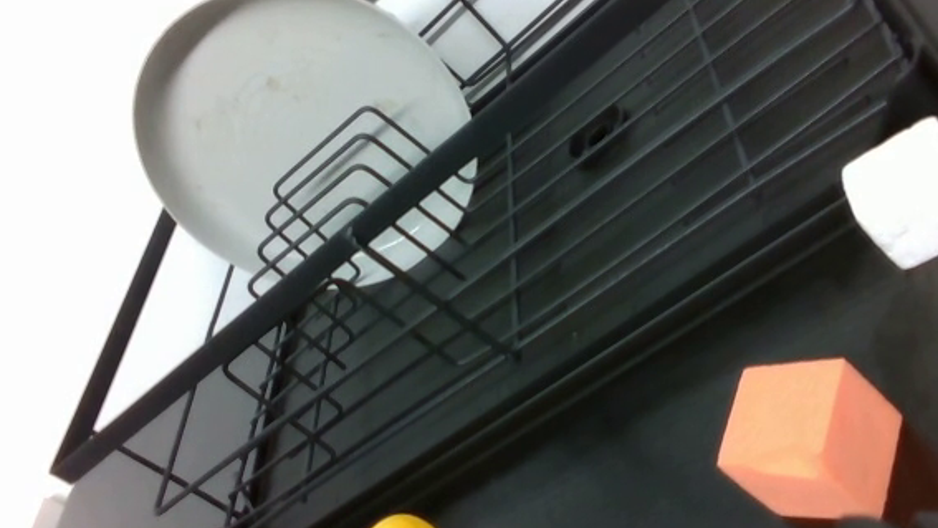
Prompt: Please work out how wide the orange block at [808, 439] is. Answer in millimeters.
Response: 54 mm

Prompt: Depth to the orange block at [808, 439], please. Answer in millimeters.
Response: 311 mm

